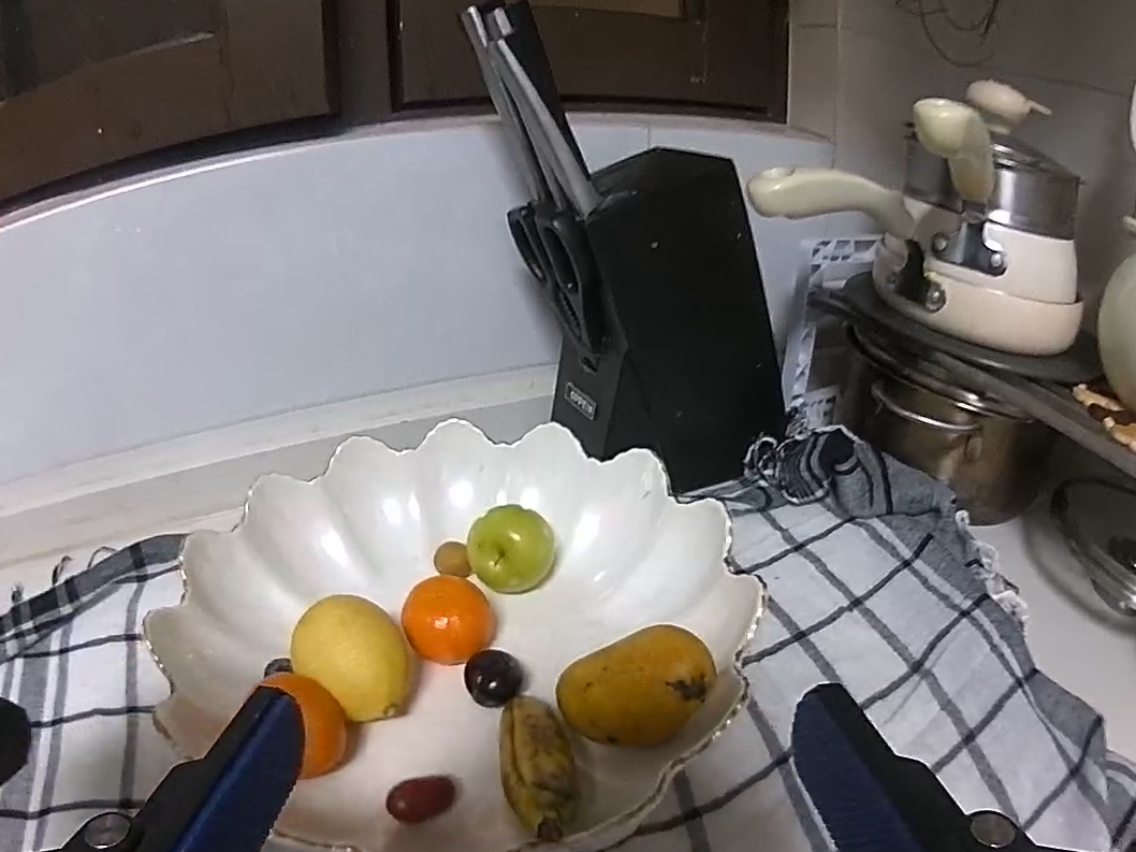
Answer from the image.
| the green apple located at <511, 544> physical width (centimeters) | 4.7 |
| object length the lemon located at <350, 646> (centimeters) | 6.0 |
| the scalloped white bowl located at <642, 559> z distance from camera (centimeters) | 36.0 |
